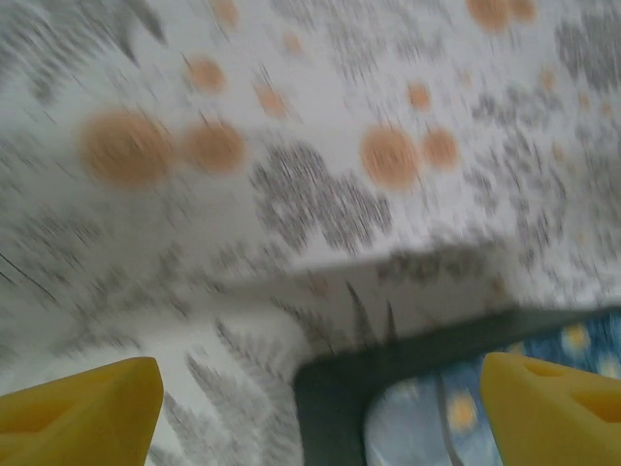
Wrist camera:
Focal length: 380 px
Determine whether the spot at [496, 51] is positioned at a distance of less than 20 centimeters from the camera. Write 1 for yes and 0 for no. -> 0
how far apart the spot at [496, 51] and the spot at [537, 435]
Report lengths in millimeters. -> 301 millimeters.
